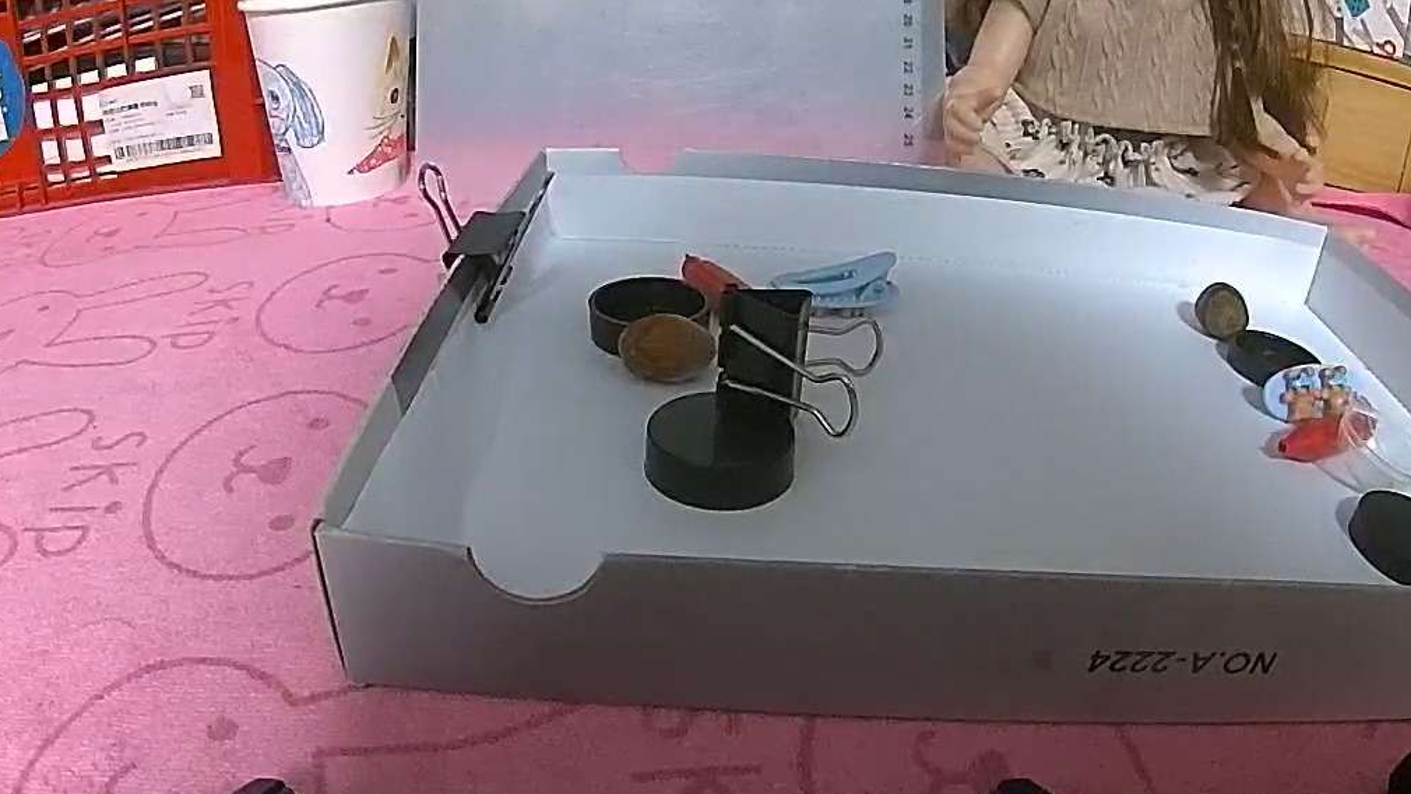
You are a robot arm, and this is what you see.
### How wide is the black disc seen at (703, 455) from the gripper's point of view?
That'd be about 3.2 cm.

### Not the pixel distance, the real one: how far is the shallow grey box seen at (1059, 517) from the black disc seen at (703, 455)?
Roughly 8.3 cm.

